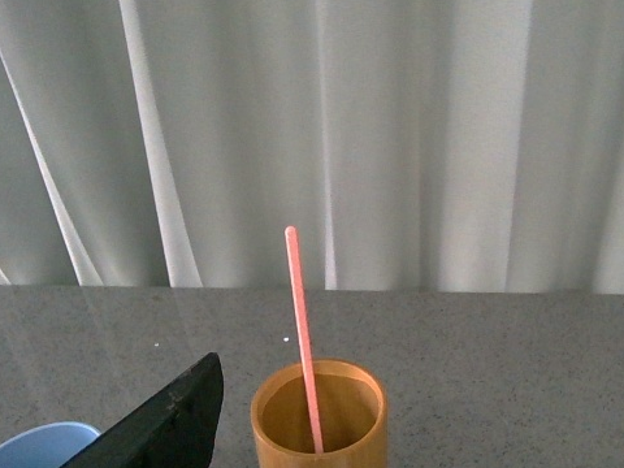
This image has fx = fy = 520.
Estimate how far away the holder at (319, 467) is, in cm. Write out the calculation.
Real size ≈ 7.4 cm
Edge pixels: (258, 458), (385, 458)
Size in pixels = 385 - 258 = 127 px
Depth = focal length * real size / size in pixels = 520 * 7.4 / 127 = 30.3 cm
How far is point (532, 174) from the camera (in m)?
0.560
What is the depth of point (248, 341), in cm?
56.6
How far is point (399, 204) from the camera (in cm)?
59.7
